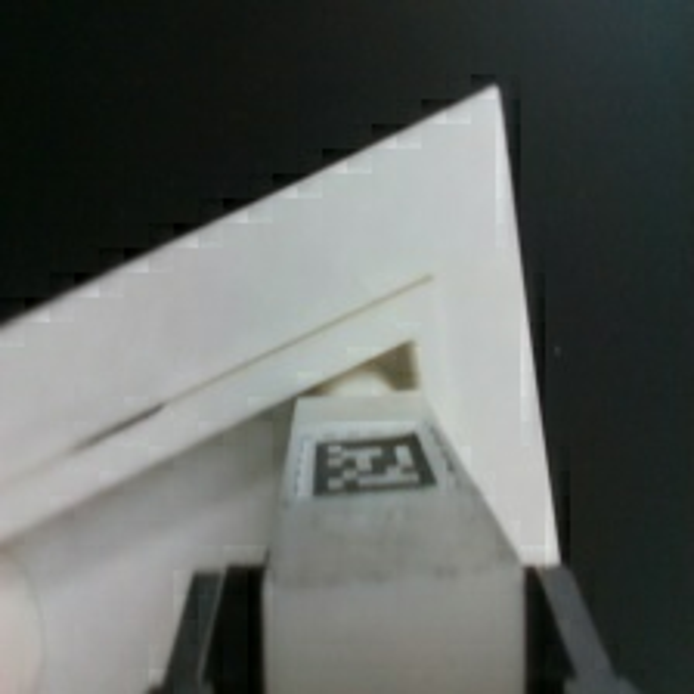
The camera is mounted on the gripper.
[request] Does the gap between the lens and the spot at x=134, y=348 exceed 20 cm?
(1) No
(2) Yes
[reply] (1) No
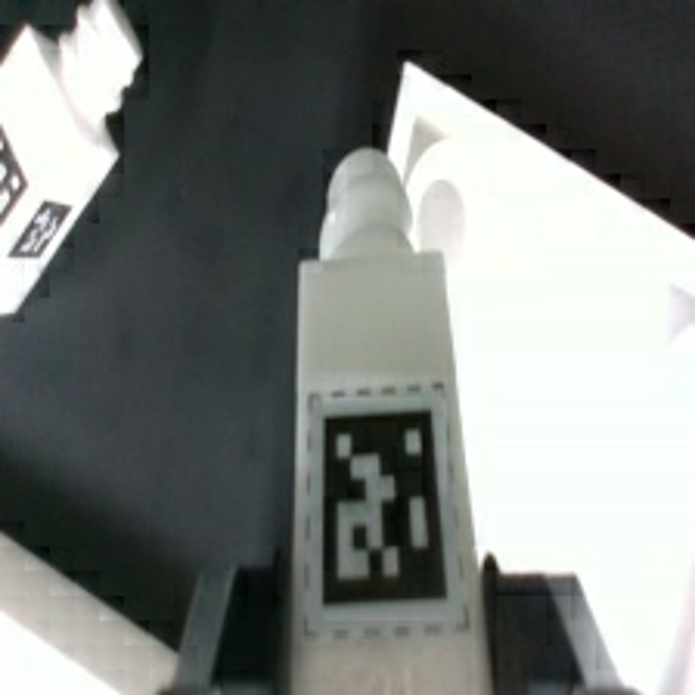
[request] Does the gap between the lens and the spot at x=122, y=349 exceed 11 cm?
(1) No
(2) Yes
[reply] (2) Yes
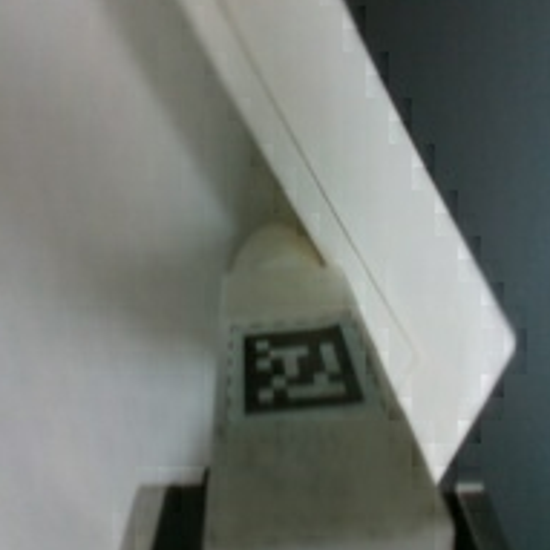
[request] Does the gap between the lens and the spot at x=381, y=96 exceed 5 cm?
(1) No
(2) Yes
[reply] (2) Yes
